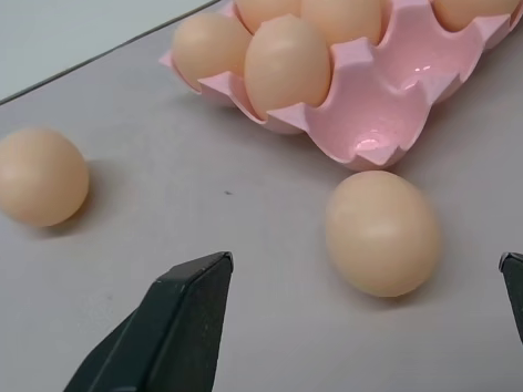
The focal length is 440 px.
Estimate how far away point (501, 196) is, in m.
0.17
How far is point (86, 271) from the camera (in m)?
0.18
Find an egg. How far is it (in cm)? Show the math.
Location: (383, 233)
Endpoints: (383, 172), (383, 296)
Apparent size = 296 - 172 = 124 px
True size: about 4.2 cm
Distance from the camera = focal length * true size / apparent size = 440 * 4.2 / 124 = 14.9 cm
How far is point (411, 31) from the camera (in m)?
0.20
